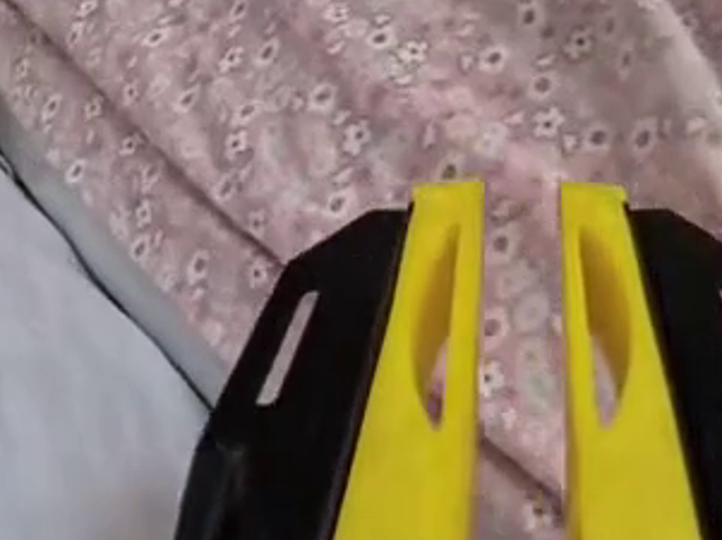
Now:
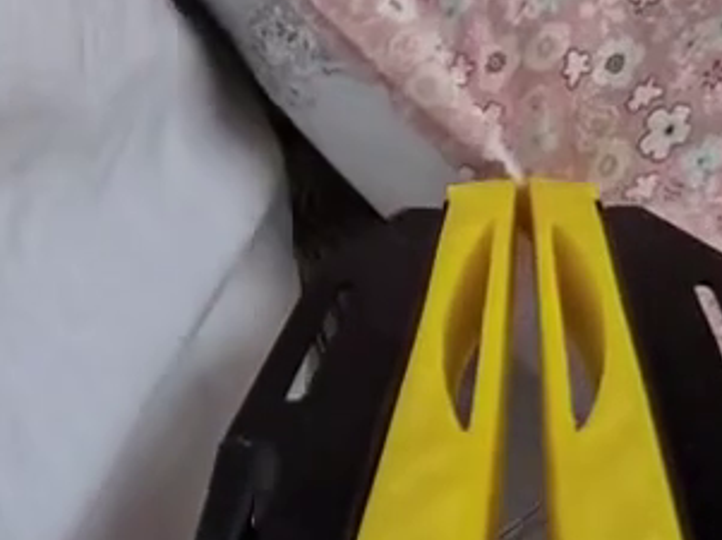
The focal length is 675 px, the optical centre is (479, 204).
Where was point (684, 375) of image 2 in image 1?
on the gripper
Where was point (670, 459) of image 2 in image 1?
on the gripper
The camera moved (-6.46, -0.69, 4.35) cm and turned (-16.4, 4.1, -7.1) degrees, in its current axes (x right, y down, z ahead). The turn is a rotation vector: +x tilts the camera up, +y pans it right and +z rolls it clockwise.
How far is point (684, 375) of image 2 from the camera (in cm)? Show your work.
Match in image 1: it moves with the camera, so can't triangulate
Estimated depth: about 8.0 cm
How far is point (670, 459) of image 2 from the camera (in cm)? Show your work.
Match in image 1: it moves with the camera, so can't triangulate
Estimated depth: about 7.1 cm
